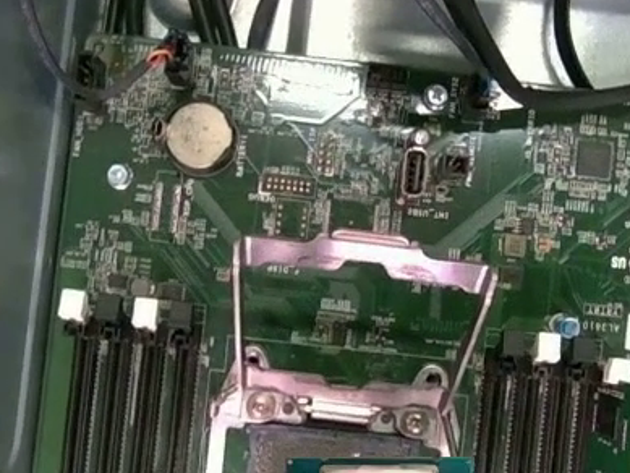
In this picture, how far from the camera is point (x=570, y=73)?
8.2 inches.
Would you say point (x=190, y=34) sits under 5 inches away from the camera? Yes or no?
No.
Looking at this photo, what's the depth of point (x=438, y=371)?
7.7 inches.
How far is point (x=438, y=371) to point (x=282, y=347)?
1.9 inches.
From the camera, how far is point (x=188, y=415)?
7.6 inches.
